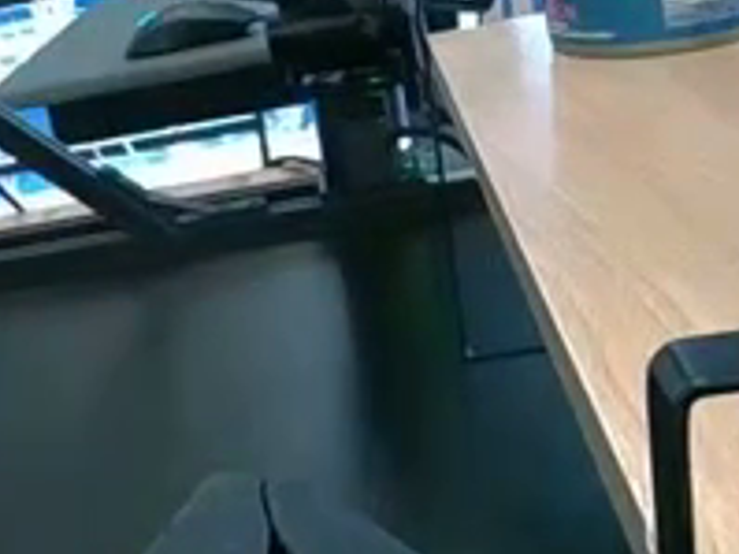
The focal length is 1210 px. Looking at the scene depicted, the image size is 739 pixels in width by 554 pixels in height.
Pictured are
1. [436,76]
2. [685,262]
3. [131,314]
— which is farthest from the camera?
[131,314]

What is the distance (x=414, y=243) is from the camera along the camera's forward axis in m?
0.716

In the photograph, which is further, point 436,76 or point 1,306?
point 1,306

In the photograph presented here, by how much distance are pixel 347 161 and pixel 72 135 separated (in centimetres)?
45.0

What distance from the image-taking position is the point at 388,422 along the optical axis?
0.514m

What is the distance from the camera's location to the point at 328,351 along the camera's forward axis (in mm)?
592

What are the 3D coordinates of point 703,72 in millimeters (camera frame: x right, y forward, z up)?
(95, 379, 60)

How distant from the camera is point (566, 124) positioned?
0.352m

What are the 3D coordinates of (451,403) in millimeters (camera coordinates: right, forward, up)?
(32, 521, -54)

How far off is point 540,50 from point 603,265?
0.212m

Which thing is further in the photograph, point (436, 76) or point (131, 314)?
point (131, 314)

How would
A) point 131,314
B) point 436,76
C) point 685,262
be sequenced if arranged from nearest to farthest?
1. point 685,262
2. point 436,76
3. point 131,314

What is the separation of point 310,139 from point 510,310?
0.264 meters

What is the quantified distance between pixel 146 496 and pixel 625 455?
33.1 centimetres

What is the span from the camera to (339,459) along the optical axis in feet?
1.614

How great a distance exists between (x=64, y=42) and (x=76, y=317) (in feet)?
2.129

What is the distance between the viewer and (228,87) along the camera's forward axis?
3.598ft

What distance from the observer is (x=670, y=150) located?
1.031 feet

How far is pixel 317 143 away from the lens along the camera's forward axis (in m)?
0.800

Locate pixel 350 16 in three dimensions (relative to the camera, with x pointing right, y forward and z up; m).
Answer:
(-0.014, 0.709, 0.149)

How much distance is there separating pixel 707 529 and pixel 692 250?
9.9 cm

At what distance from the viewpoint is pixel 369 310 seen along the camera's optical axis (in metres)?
0.631
